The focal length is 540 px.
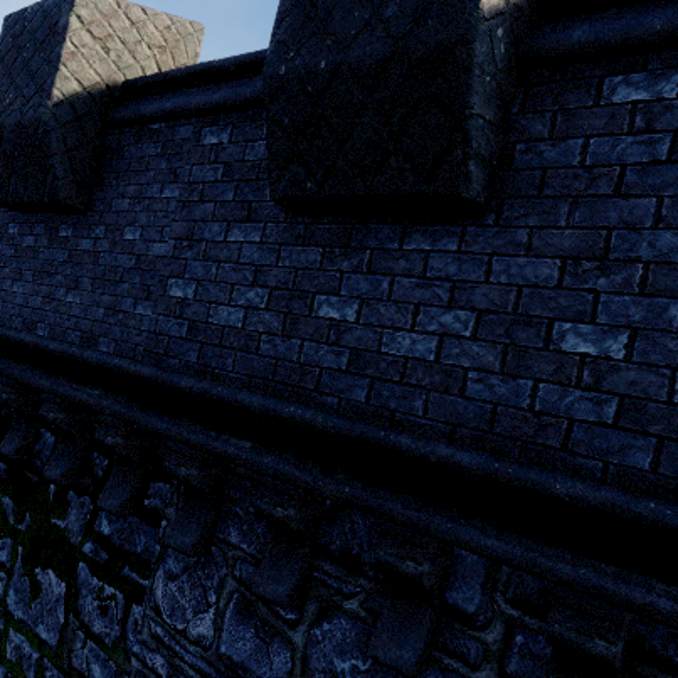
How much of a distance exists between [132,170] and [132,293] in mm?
1135

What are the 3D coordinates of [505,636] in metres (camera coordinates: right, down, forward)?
(0.92, 1.65, 2.78)

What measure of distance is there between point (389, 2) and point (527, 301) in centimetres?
164

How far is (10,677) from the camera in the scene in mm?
5649

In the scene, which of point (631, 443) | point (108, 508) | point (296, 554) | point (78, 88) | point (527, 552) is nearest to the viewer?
point (631, 443)

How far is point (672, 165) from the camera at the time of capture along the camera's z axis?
7.55ft

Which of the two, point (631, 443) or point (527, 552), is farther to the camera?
point (527, 552)

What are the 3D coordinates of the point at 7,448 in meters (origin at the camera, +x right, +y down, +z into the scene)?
(-3.50, 1.20, 6.10)

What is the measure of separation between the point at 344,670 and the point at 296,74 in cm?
361

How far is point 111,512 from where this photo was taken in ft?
15.7

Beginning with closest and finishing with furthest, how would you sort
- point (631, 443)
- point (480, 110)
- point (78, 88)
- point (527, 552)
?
point (631, 443) → point (527, 552) → point (480, 110) → point (78, 88)

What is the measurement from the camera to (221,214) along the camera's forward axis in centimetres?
416

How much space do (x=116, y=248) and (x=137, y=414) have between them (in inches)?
58.5

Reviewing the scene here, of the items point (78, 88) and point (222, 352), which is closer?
point (222, 352)

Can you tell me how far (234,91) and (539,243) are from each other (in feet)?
8.88

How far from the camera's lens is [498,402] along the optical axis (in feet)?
8.42

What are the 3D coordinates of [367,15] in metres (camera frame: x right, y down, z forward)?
(0.16, -1.63, 2.88)

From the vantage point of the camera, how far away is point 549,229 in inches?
102

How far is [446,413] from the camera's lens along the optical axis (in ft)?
8.95

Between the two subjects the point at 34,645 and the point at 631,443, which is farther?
the point at 34,645

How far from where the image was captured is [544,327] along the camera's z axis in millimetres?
2504

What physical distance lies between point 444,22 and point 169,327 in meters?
2.83

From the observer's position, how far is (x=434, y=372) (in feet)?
9.24
